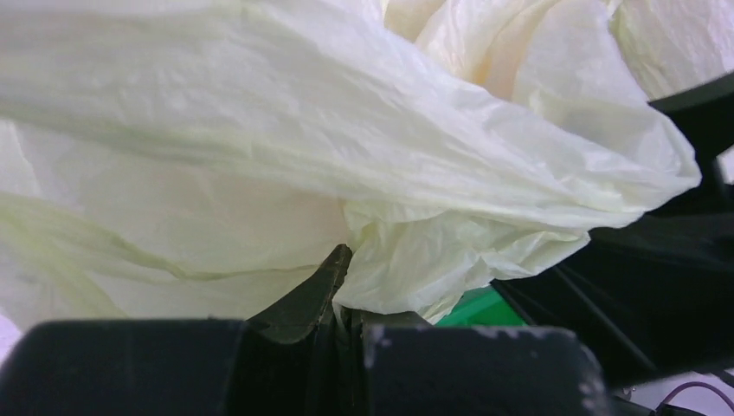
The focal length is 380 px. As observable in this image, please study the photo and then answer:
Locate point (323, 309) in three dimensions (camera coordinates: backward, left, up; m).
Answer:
(-0.085, 0.009, -0.022)

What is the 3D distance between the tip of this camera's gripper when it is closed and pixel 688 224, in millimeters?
105

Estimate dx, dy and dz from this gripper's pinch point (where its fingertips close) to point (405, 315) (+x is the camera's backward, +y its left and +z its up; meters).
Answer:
(0.067, -0.014, -0.006)

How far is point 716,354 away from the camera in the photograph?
9.9 cm

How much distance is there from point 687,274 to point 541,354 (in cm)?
9.5

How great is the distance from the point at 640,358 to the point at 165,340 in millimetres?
136

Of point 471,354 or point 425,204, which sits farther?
point 425,204

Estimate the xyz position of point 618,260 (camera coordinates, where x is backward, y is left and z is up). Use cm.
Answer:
(-11.1, -7.6, -1.4)

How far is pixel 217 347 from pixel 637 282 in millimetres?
120

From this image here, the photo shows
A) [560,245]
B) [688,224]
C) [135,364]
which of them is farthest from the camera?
[560,245]

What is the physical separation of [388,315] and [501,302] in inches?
9.40

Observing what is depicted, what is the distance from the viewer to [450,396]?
0.029 meters

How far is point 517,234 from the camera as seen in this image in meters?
0.124

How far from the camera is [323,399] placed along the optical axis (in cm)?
6.9

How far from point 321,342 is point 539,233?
8.5 cm

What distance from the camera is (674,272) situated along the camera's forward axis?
0.098m

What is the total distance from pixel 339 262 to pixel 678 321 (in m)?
0.099

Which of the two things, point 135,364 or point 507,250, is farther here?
point 507,250

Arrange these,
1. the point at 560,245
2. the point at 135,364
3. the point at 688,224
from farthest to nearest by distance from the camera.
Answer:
1. the point at 560,245
2. the point at 688,224
3. the point at 135,364

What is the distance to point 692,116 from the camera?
13.6cm

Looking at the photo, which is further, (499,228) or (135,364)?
(499,228)

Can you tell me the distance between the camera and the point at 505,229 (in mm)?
125

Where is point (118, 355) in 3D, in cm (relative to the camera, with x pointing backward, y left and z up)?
(-3.1, 2.1, -1.2)

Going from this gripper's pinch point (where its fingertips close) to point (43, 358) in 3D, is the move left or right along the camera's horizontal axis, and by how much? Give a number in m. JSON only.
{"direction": "left", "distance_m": 0.022}

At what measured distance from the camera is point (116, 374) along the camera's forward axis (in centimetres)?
3.0

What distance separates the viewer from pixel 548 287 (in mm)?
126
